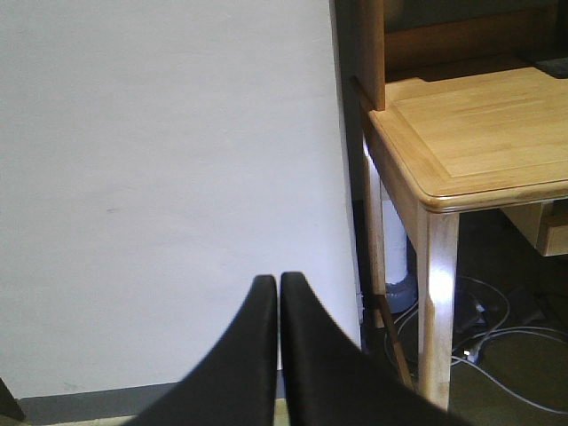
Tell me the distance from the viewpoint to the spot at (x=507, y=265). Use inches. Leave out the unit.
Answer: 57.4
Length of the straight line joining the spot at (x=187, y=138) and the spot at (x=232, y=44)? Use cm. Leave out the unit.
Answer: 17.9
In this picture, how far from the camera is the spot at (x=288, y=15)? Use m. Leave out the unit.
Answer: 0.681
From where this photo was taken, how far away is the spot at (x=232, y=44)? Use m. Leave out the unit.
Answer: 0.700
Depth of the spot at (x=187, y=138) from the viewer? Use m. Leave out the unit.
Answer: 0.777
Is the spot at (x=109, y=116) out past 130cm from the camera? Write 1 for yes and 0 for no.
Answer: 0
